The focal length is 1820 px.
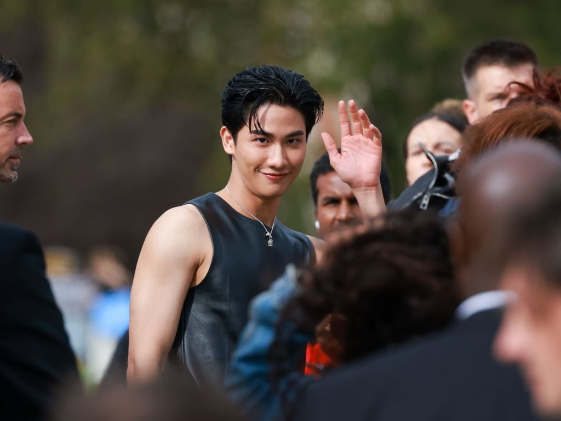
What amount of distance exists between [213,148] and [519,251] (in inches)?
1412

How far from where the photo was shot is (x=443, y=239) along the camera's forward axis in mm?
4453

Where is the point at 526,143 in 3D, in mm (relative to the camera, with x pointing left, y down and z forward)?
(-514, -140, 3814)

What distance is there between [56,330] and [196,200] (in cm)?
260

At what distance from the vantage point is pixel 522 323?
3377mm

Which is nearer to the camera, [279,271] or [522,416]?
[522,416]

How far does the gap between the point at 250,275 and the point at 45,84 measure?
129 feet

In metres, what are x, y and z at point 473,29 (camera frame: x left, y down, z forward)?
(-2.59, -2.43, 24.48)

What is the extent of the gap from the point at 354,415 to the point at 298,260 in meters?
4.19

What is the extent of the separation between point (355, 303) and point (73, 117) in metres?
43.7

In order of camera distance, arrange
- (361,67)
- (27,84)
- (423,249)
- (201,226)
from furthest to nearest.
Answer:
(27,84) → (361,67) → (201,226) → (423,249)

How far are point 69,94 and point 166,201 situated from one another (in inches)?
550

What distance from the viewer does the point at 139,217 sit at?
54.7m

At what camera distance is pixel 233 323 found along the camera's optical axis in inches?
281

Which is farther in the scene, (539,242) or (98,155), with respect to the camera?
(98,155)

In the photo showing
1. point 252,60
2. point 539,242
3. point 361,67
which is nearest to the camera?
point 539,242

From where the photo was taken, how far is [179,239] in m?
6.93

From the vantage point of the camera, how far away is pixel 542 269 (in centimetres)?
328

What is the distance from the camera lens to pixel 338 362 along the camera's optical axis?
448 centimetres

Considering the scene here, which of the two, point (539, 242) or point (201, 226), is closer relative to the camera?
point (539, 242)

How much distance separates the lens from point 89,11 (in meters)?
33.5

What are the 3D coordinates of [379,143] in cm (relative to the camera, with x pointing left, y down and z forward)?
(-42, -29, 777)

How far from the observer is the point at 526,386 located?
3473 millimetres
